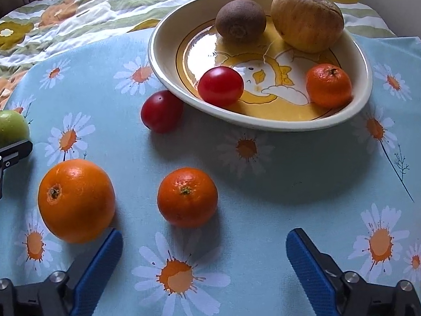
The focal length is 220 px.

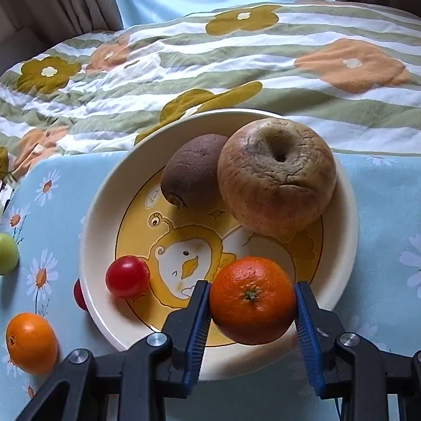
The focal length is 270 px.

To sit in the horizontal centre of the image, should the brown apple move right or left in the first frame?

left

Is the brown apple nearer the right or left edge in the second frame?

right

